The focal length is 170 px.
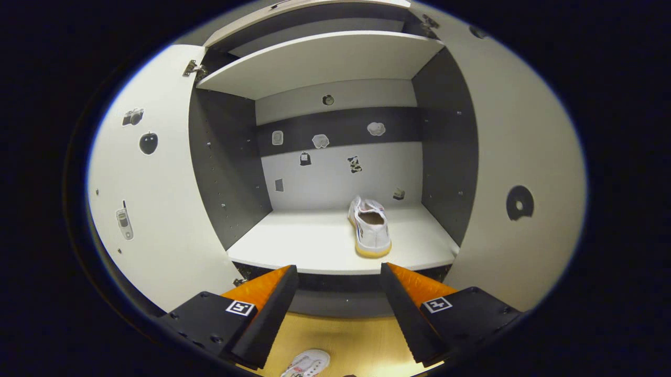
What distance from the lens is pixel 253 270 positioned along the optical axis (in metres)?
0.37

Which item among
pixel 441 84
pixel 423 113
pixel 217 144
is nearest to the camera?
pixel 441 84

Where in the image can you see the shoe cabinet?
(325, 57)

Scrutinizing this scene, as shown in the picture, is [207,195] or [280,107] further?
[280,107]

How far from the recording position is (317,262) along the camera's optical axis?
0.904 feet

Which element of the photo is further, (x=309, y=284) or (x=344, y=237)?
(x=309, y=284)

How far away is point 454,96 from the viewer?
0.19 meters

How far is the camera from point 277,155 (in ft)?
1.63

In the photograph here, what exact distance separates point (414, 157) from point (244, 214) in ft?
1.68

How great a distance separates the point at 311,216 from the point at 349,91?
0.43 metres

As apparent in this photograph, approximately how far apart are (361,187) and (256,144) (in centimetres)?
37.0

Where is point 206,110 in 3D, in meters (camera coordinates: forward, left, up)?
(0.246, 0.291, 0.210)

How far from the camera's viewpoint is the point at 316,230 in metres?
0.39

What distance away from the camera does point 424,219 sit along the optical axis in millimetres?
376

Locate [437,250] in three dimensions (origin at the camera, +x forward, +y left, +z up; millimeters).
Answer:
(251, -189, -122)

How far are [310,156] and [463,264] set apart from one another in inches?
18.95

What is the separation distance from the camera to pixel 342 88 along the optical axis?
1.294 ft

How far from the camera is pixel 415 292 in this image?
0.268ft
